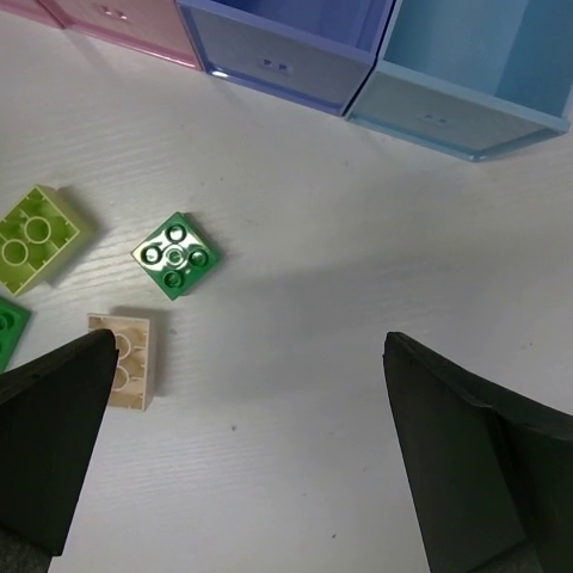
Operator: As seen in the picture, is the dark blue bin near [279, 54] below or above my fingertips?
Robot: Above.
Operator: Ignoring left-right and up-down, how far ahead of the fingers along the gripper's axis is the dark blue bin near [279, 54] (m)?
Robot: 0.108 meters.
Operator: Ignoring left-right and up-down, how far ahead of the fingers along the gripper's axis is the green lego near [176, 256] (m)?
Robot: 0.076 meters.
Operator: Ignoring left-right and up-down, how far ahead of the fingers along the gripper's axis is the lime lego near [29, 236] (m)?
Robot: 0.080 meters.
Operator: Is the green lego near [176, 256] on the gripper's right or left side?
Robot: Left.
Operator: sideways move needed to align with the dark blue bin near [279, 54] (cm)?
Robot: Right: 1.1 centimeters.
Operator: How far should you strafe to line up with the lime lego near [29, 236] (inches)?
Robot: Left: 4.3 inches.
